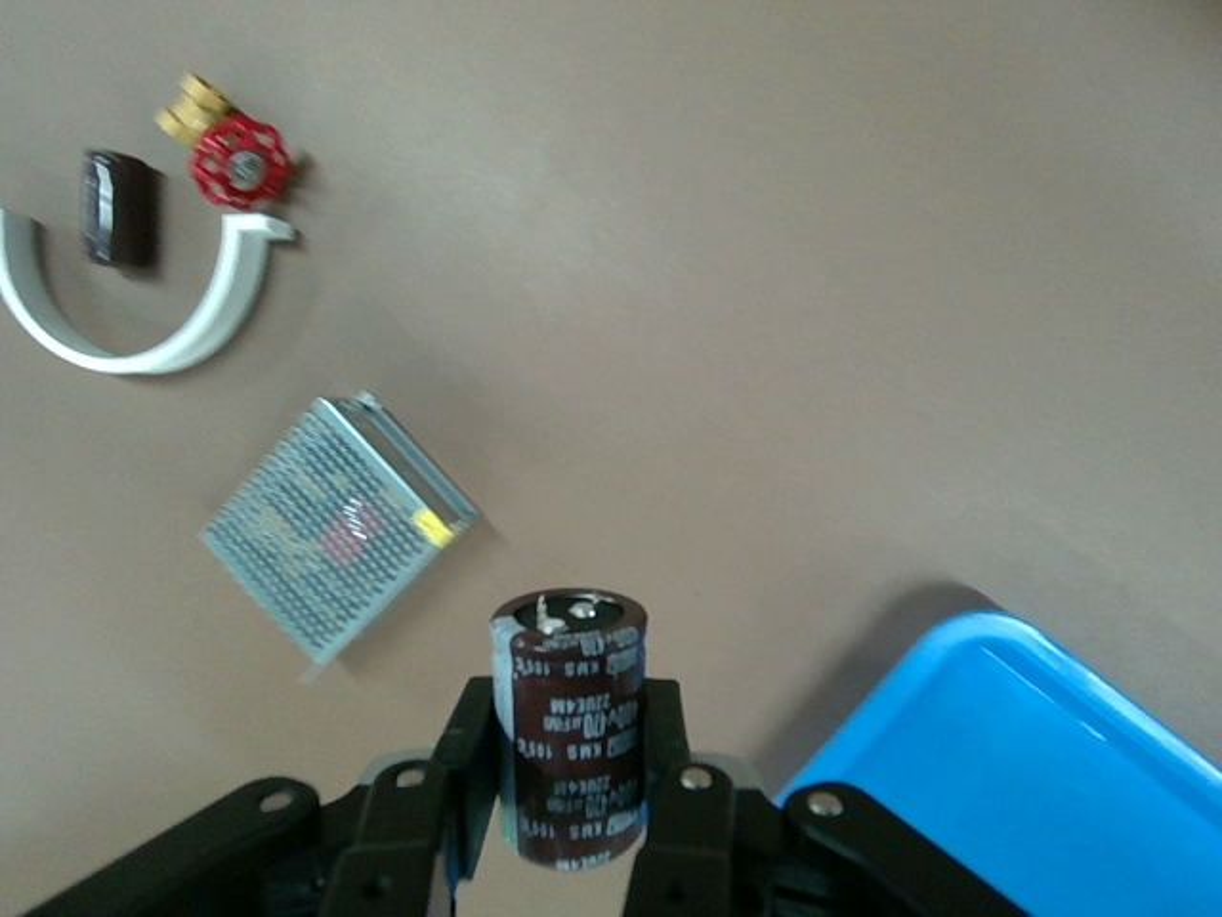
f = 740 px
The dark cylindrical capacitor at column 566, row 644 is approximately 1.0 inches in width.
